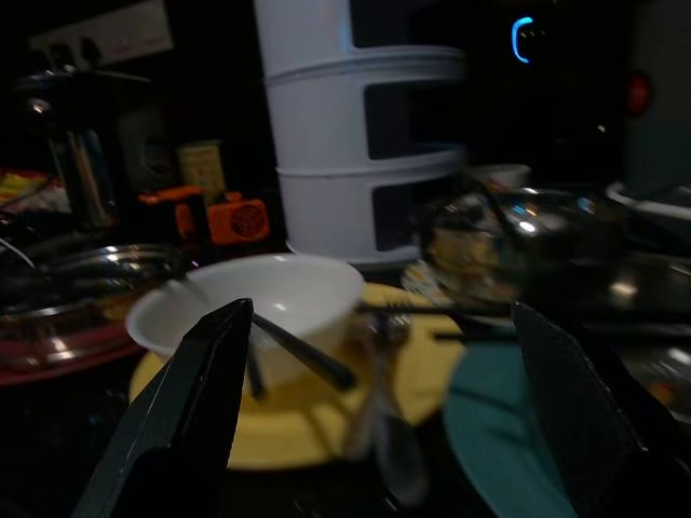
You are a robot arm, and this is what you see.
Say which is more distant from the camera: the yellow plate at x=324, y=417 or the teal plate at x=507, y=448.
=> the yellow plate
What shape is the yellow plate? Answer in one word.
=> Round
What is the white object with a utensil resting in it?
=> It is a white bowl.
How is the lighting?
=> The scene is dimly lit, with much of the background in darkness.
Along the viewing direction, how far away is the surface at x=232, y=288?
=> 360 mm
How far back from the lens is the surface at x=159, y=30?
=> 811 mm
